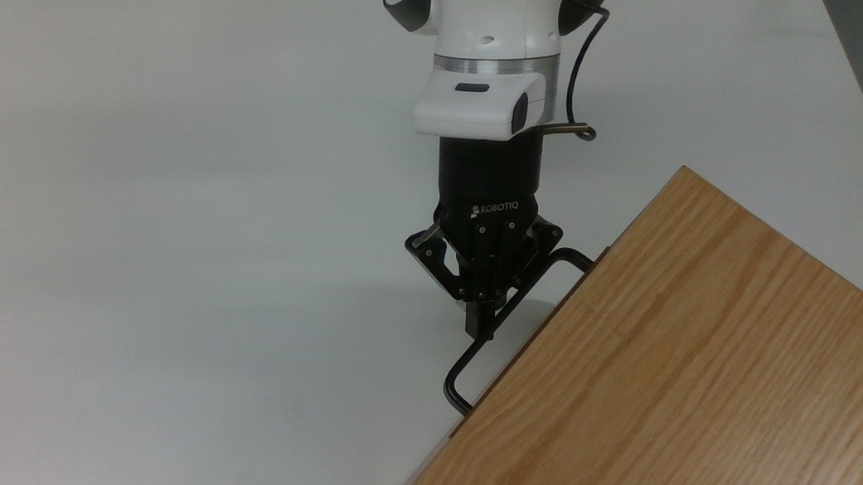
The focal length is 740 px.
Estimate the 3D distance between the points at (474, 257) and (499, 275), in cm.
3.2
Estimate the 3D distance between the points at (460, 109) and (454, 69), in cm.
5.1
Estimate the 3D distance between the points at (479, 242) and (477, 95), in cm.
12.9
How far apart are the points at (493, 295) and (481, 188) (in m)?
0.101
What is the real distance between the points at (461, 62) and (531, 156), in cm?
8.6
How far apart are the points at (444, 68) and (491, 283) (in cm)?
18.1
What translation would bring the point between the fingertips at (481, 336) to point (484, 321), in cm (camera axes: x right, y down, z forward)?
-0.1, -1.4, -1.8
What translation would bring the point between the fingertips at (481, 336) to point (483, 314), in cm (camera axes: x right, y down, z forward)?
-0.2, -2.0, -2.0
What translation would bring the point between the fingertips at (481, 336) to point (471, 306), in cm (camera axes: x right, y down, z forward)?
-1.2, -2.7, -2.0
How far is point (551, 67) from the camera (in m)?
0.505
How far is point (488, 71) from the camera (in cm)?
49.1
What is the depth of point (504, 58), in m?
0.489
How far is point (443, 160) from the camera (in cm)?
55.0
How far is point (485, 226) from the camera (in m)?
0.552
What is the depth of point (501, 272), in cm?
57.6
